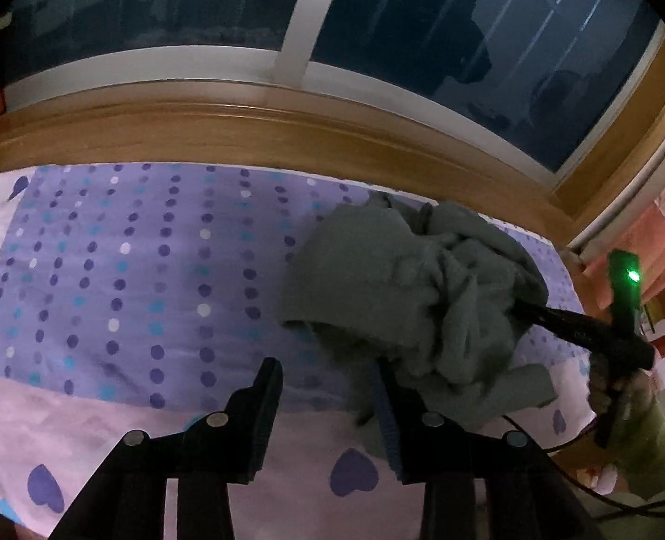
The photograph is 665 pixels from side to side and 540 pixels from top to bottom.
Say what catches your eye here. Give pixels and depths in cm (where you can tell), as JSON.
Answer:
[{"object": "wooden sill", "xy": [234, 131], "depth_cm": 29.3}, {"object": "bed", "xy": [117, 266], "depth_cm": 21.2}, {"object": "grey-green garment", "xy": [416, 294]}]

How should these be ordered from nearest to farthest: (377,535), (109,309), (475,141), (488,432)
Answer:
(377,535)
(109,309)
(488,432)
(475,141)

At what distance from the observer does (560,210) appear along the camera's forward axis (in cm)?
50.6

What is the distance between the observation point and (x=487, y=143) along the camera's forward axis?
46.6 cm

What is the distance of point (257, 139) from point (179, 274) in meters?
0.183

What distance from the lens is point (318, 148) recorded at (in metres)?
0.335

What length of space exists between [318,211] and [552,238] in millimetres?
628

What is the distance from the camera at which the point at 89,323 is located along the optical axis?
17.5 cm

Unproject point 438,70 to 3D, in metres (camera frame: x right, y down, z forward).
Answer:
(0.166, -0.317, 0.349)

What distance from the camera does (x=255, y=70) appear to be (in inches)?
12.64

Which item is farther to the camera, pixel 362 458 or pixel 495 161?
pixel 495 161

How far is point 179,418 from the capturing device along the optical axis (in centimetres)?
16.6

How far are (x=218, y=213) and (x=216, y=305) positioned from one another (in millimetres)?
106

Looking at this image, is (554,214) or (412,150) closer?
(412,150)

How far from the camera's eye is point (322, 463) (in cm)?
17.8

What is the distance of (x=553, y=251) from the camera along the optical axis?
0.550 m

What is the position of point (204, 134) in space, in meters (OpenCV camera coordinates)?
(-0.147, -0.161, 0.286)

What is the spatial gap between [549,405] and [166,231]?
1.701 feet
